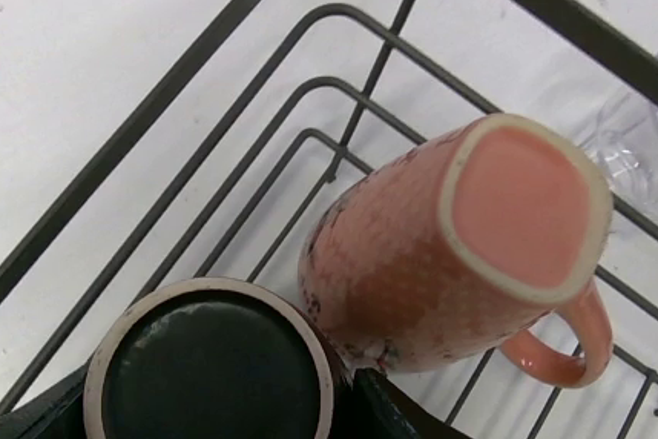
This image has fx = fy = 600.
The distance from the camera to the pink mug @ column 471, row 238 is 0.136 m.
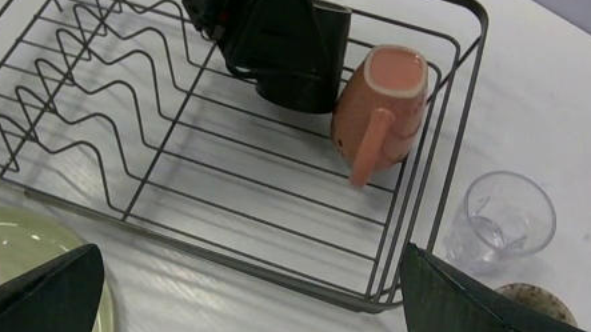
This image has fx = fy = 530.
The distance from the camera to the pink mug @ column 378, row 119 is 0.358 m.
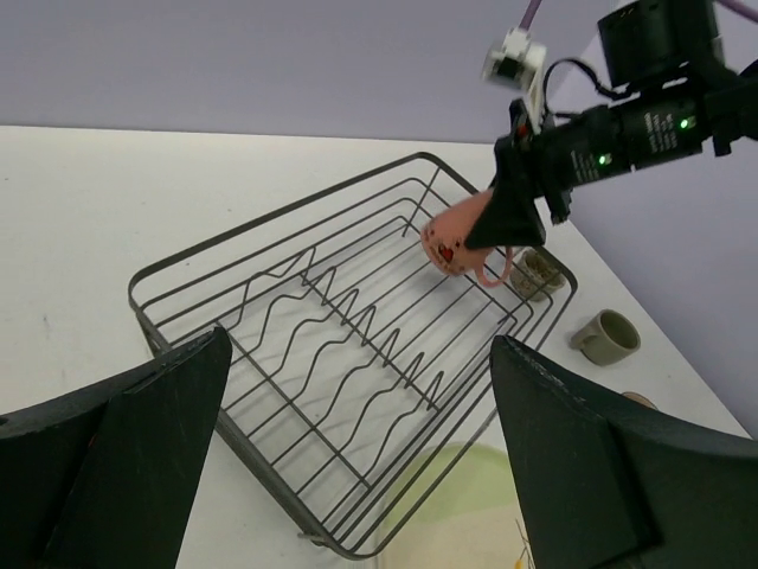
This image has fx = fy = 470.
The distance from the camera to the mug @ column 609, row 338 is 0.589 m.
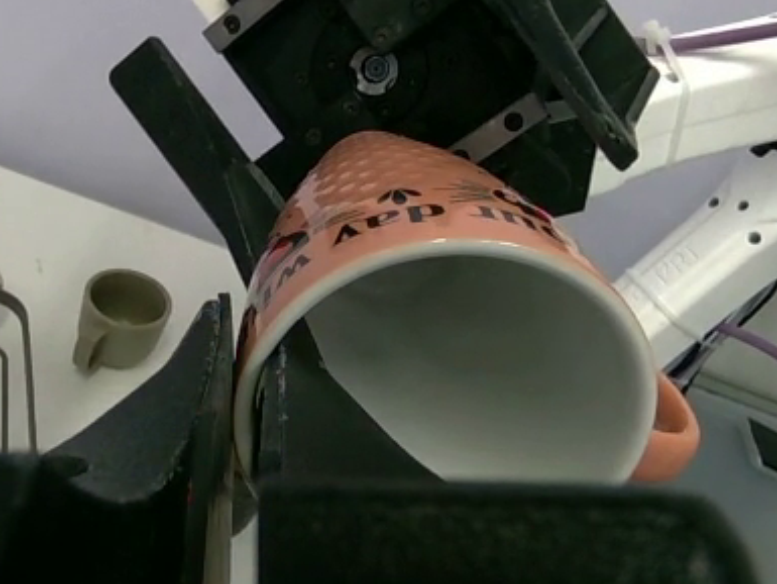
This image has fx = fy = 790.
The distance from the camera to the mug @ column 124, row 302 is 0.616 m.
